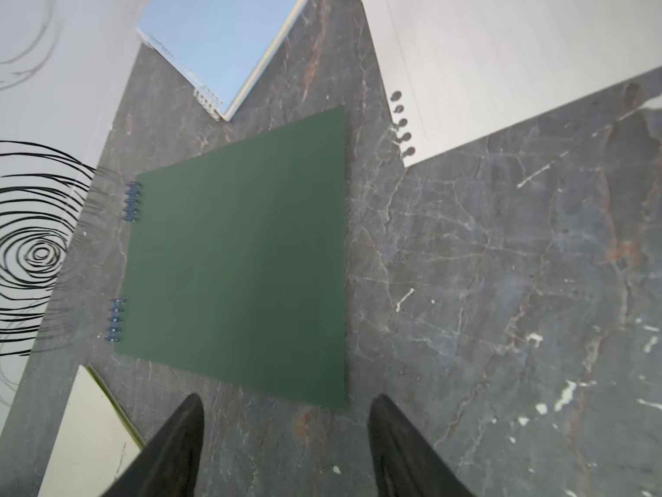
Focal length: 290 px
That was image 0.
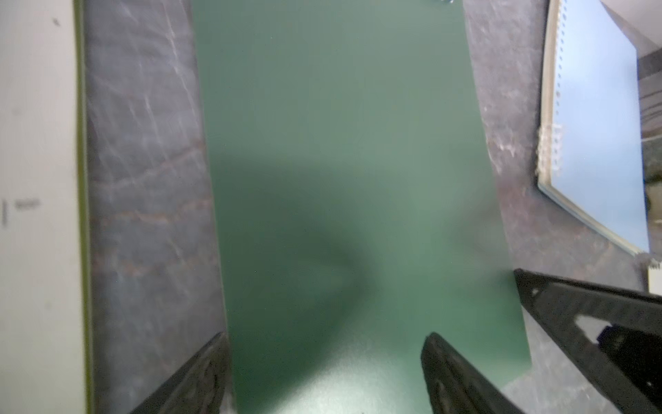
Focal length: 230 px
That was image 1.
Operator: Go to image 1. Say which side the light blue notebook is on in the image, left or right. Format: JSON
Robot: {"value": "right"}
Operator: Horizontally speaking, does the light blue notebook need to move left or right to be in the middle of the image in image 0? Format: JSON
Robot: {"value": "right"}
